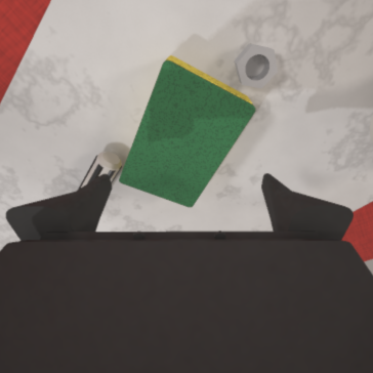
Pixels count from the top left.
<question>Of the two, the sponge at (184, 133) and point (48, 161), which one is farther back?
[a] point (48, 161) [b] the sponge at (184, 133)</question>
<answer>[a]</answer>
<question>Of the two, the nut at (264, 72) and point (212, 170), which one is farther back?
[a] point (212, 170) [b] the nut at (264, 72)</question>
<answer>[a]</answer>
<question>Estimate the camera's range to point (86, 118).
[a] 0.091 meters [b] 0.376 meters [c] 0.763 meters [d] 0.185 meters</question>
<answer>[d]</answer>
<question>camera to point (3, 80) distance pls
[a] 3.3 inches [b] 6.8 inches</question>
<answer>[b]</answer>
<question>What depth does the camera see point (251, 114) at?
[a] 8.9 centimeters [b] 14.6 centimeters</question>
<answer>[b]</answer>
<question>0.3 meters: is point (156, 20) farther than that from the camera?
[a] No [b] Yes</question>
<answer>[a]</answer>
